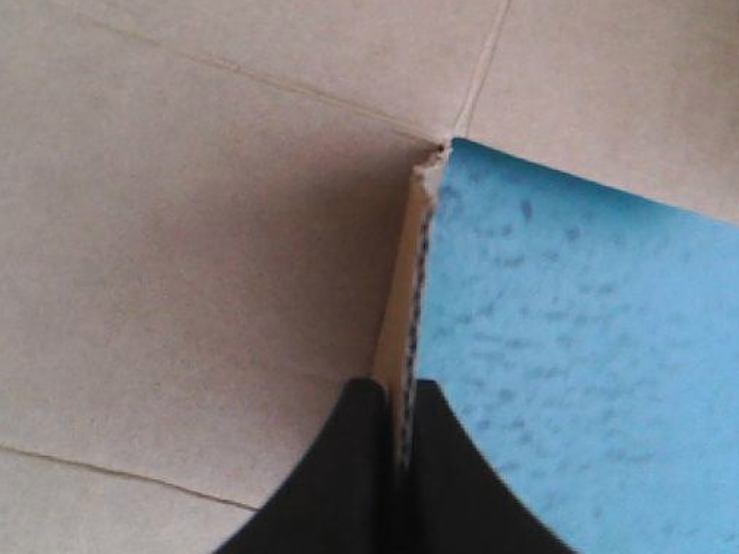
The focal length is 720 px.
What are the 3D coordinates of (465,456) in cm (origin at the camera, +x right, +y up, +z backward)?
(1.2, -2.3, -9.4)

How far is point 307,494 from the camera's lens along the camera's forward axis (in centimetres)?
8.5

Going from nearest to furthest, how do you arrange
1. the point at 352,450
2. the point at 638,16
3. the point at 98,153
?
1. the point at 352,450
2. the point at 98,153
3. the point at 638,16

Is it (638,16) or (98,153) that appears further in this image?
(638,16)

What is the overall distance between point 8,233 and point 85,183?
21 millimetres

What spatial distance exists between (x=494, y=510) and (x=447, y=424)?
0.022 m

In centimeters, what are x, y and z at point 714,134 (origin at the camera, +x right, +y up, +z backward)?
(10.3, 4.3, -21.4)

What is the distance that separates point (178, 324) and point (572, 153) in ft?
0.389

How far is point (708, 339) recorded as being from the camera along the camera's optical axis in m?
0.224

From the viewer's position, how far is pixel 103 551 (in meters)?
0.192

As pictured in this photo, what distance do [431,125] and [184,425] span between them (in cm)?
10.3

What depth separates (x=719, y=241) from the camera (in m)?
0.219

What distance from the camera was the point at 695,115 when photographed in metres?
0.211

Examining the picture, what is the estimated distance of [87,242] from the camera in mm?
181

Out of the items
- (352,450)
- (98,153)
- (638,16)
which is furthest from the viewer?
(638,16)

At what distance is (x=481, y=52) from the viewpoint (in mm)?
197

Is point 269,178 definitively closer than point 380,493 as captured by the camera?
No

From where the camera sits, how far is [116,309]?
7.28 inches

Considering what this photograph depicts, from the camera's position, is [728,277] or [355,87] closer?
[355,87]

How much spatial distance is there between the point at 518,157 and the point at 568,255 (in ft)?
0.107

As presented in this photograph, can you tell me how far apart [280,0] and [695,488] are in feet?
0.627

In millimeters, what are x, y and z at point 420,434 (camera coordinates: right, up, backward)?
(7, -21, -99)

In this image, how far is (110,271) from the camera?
0.183 m
